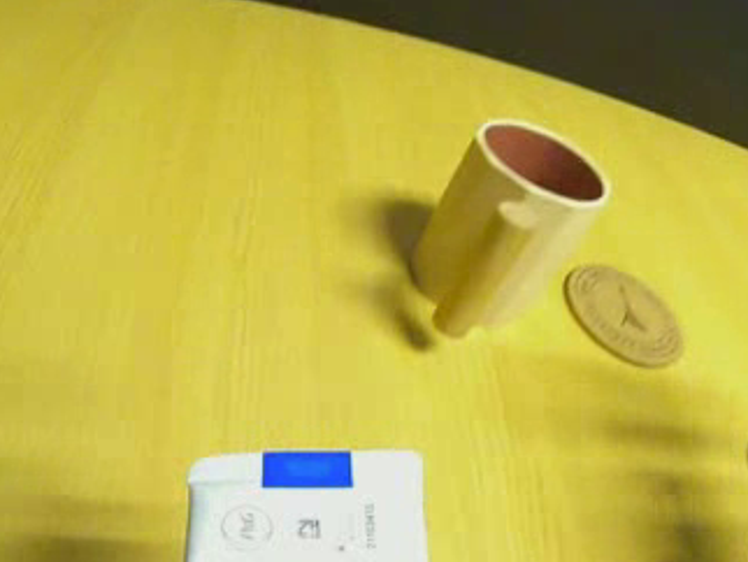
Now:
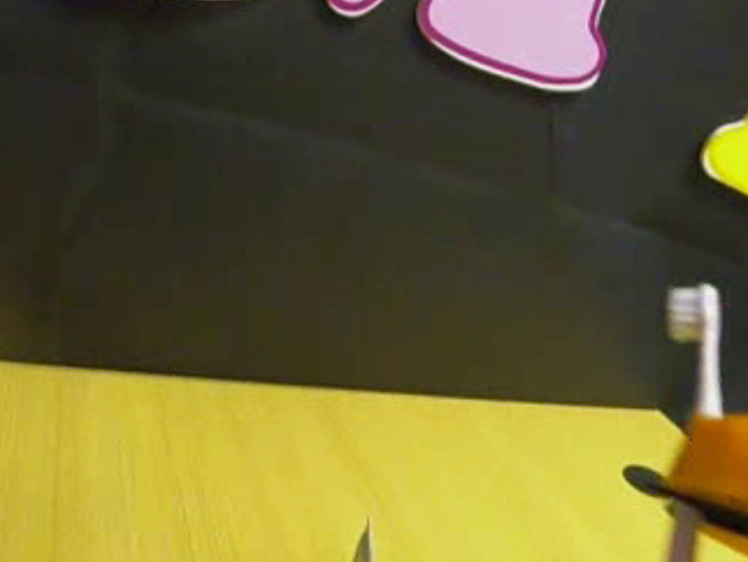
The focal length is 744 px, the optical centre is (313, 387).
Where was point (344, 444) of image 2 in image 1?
[533, 110]
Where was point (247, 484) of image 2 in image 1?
[458, 113]
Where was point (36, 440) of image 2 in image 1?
[298, 57]
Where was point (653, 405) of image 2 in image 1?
out of view
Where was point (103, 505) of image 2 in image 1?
[351, 101]
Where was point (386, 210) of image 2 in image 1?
out of view
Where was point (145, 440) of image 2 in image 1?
[382, 72]
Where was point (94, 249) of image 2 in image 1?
out of view
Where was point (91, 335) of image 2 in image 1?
out of view
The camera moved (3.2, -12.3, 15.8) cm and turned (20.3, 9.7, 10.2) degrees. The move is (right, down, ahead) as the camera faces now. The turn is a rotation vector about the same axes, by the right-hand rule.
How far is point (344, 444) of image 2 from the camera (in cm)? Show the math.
Same point in image 1: (533, 110)
Lens distortion: too large to triangulate
Estimated depth: about 55.5 cm
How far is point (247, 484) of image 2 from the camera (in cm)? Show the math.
Same point in image 1: (458, 113)
Lens distortion: too large to triangulate
Estimated depth: about 48.2 cm
